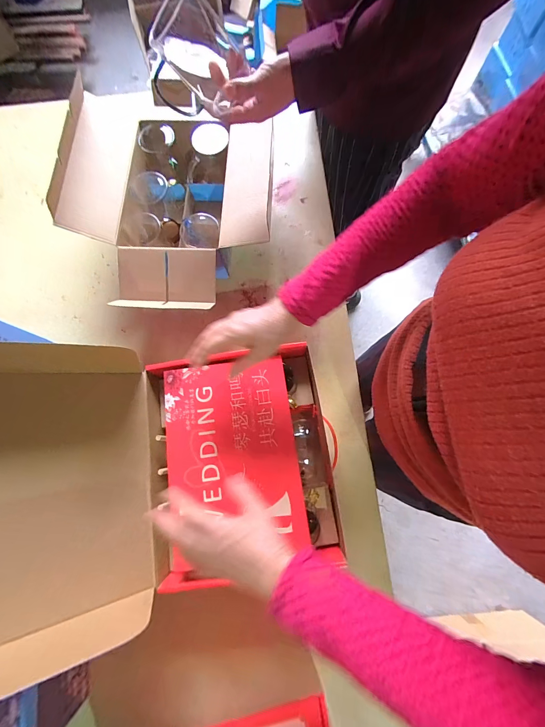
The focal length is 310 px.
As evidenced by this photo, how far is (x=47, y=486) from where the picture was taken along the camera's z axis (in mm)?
419

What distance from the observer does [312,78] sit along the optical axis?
424 mm

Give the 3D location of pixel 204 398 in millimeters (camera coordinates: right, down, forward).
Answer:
(-112, 57, 509)

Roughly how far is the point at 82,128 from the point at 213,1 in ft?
4.482

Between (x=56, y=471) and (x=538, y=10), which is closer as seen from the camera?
(x=56, y=471)

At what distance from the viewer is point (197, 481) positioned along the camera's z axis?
1.554 feet

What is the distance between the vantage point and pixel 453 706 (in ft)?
0.755

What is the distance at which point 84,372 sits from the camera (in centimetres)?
47.0

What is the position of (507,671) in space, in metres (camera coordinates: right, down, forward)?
(0.185, 0.242, 0.244)

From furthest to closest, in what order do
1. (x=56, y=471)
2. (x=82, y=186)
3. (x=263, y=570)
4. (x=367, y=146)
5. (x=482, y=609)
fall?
(x=482, y=609), (x=367, y=146), (x=82, y=186), (x=56, y=471), (x=263, y=570)

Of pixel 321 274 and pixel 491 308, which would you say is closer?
pixel 491 308

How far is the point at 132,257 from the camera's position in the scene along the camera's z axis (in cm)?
58.0

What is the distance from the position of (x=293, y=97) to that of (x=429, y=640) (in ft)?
2.131

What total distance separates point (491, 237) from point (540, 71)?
1.473 meters

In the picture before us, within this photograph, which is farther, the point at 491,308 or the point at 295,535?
the point at 295,535

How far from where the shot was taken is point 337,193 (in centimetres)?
77.5

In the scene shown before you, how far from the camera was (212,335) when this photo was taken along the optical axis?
0.406 meters

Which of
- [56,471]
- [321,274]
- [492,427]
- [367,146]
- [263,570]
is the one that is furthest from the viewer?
[367,146]

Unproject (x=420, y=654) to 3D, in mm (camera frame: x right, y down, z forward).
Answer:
(121, 237, 253)

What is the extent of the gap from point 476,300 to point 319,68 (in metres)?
0.407

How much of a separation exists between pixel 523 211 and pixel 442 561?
1291 millimetres

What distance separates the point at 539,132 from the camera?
0.737 ft

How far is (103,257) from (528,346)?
0.774 m
